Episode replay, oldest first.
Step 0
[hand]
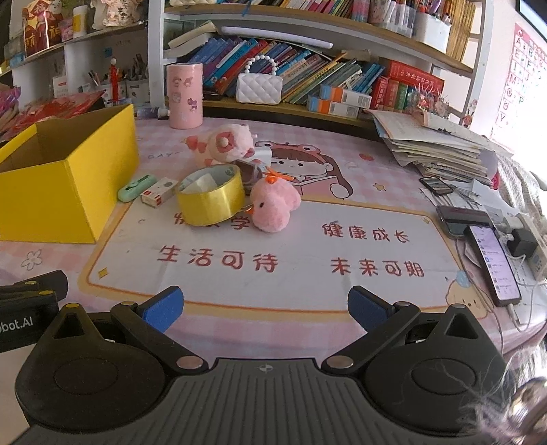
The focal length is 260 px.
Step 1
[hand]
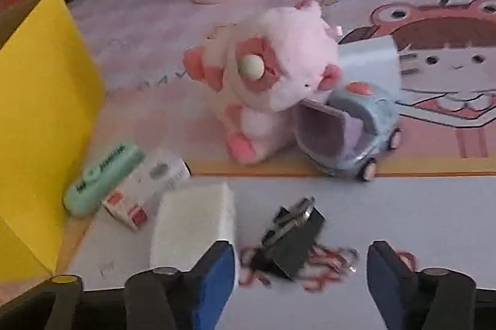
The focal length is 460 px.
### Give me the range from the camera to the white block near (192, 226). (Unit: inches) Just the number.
9.2

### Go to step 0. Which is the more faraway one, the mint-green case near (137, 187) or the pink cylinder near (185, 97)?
pink cylinder

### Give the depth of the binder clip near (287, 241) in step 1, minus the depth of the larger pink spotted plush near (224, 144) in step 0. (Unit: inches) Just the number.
-3.7

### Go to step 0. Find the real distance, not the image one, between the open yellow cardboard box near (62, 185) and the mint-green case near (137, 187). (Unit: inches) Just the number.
5.5

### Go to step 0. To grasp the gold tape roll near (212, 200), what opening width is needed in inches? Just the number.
3.3

